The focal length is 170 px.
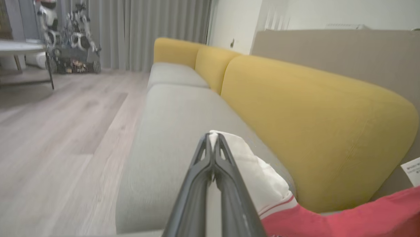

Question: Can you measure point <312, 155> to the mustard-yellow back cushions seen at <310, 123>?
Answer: roughly 0.111 m

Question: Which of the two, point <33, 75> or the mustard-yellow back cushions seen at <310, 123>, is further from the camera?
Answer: It's point <33, 75>.

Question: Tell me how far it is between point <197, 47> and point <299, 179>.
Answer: 2.355 m or so.

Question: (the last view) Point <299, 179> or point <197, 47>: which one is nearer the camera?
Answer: Point <299, 179> sits closer.

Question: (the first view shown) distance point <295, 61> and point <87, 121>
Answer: My estimate is 1.615 m.

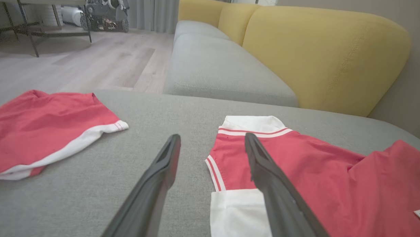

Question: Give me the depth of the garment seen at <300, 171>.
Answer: Close to 0.248 m.

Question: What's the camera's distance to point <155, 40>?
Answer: Roughly 2.688 m.

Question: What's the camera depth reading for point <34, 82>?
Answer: The camera is 1.078 m from point <34, 82>.

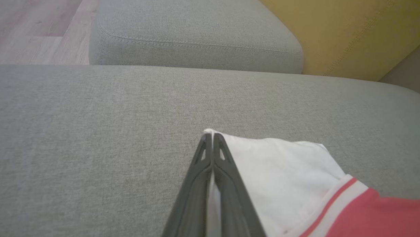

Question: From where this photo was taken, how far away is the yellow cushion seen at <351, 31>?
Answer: That's 0.419 m.

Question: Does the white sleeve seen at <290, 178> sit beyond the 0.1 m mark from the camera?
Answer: Yes.

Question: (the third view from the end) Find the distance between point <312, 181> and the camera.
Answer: Close to 0.556 m.

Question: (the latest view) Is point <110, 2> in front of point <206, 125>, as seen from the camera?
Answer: No.

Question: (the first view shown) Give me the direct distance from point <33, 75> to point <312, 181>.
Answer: It comes to 3.160 m.

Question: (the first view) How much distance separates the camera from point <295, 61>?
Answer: The depth is 1.112 m.

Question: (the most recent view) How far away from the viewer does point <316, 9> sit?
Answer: Its depth is about 0.490 m.

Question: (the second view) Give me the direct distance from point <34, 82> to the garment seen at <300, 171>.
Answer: Looks like 1.588 m.

